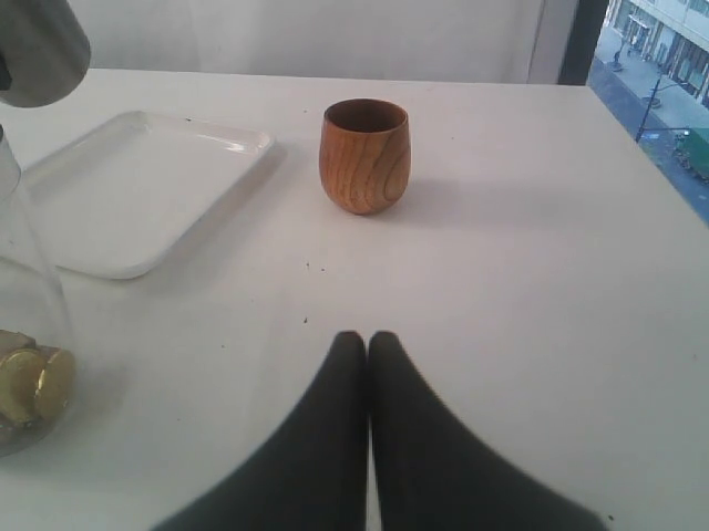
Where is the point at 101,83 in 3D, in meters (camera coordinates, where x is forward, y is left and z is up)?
(0.696, 0.319, 0.200)

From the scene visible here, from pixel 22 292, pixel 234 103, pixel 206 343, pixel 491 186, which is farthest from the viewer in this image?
pixel 234 103

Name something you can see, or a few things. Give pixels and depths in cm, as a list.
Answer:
- tray (145,183): 49.4 cm
- wooden cup (366,155): 41.6 cm

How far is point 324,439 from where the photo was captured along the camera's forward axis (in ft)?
0.25

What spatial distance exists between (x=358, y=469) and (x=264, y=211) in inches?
15.75

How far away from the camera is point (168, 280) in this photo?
387 millimetres

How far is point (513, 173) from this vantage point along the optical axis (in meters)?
0.53

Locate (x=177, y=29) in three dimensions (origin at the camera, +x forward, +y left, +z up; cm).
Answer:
(74.7, 23.8, 28.9)

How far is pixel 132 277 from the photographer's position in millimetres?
385

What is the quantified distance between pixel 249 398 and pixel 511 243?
9.43 inches

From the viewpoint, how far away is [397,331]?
35.2 centimetres

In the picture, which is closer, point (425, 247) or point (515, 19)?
point (425, 247)

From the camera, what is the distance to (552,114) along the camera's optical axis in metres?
0.65

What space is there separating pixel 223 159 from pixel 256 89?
0.650 feet

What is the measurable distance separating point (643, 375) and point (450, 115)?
393 millimetres

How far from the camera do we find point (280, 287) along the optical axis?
0.38m

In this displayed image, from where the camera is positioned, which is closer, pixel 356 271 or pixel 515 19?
pixel 356 271

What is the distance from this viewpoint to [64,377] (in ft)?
0.93
